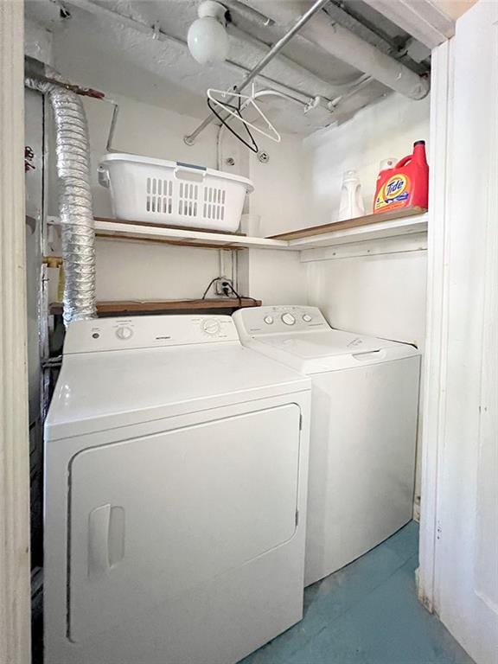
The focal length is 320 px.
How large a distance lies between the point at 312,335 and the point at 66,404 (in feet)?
4.72

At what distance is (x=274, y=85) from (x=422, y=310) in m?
1.41

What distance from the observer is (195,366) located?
129 cm

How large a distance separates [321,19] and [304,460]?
1.68 m

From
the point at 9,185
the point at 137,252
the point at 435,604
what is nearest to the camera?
the point at 9,185

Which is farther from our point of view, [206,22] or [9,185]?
[206,22]

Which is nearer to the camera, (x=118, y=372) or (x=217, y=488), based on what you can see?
(x=217, y=488)

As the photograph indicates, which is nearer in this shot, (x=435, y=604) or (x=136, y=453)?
(x=136, y=453)

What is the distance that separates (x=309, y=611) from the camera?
1271 millimetres

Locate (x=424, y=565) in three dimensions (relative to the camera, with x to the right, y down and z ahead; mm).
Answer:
(696, 922, 1257)

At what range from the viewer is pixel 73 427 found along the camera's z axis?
78cm

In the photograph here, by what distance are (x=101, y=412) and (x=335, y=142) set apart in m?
2.23

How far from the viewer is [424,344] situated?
1663 millimetres

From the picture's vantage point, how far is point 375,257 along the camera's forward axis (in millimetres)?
1886

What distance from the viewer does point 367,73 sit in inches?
56.8

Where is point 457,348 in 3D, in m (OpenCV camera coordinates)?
(0.73, 0.06, 1.11)

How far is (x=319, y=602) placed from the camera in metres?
1.31

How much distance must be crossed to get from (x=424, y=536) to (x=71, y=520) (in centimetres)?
127

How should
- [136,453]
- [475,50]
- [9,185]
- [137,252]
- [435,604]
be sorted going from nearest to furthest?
[9,185]
[136,453]
[475,50]
[435,604]
[137,252]

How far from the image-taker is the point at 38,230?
53.6 inches

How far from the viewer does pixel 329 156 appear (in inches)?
87.3

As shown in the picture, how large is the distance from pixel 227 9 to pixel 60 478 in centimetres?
172

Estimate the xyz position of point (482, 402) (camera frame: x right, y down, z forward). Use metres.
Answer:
(0.76, 0.23, 1.04)
